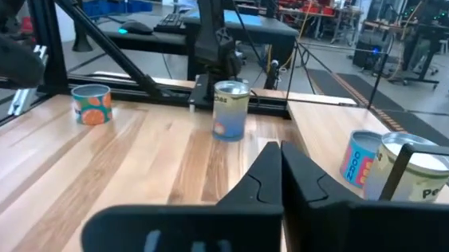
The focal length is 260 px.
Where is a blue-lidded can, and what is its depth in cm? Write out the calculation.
Position in the image: (364, 143)
Edge pixels: (349, 182), (369, 131)
Size in the image = √((369 − 349)² + (182 − 131)²) = 55 px
Physical size ≈ 7.7 cm
Depth = focal length × physical size ÷ size in the image = 260 × 7.7 ÷ 55 = 36.4 cm
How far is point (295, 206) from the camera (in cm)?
7.5
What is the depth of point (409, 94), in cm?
341.6
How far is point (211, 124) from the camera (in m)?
0.55
